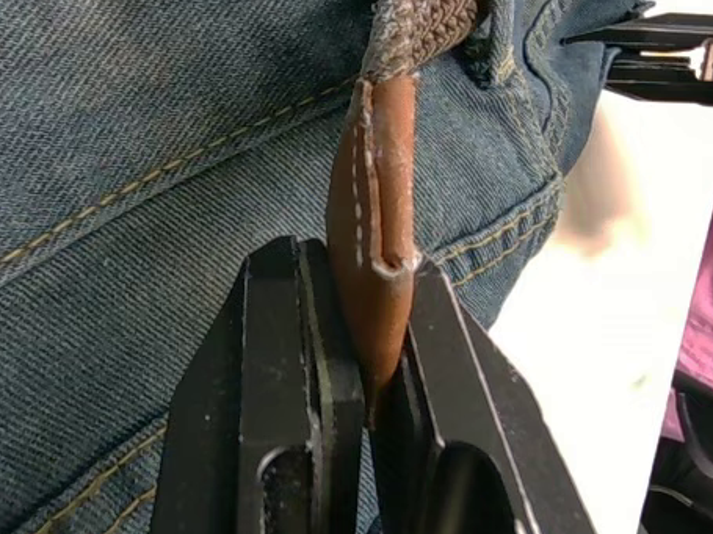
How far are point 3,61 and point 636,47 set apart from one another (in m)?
0.247

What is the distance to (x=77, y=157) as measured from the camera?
92 mm

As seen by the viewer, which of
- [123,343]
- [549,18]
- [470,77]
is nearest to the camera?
[123,343]

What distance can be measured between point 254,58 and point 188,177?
2.5 cm

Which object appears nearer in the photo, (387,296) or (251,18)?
(387,296)

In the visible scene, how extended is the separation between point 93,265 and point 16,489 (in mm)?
34

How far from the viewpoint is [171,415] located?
0.063 metres

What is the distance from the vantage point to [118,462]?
3.71 inches

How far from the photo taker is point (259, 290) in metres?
0.072

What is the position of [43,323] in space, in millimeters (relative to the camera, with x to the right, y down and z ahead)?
(-47, 8, 89)

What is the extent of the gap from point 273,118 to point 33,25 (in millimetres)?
44

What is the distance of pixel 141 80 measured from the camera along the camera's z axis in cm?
9.7

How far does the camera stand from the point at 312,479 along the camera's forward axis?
2.41 inches

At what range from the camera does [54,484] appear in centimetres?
8.9

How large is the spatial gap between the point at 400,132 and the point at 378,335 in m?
0.022

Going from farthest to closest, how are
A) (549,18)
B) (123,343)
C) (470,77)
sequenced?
(549,18), (470,77), (123,343)

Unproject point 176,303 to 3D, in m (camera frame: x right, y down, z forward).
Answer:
(-0.031, 0.006, 0.104)

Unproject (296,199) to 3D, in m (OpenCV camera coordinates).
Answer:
(-0.012, -0.013, 0.119)

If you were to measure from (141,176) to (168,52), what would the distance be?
21mm

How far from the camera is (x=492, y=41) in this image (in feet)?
0.463

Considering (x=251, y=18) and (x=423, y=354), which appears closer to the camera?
(x=423, y=354)

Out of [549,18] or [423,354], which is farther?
[549,18]

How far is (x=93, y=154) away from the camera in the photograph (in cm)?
9.4
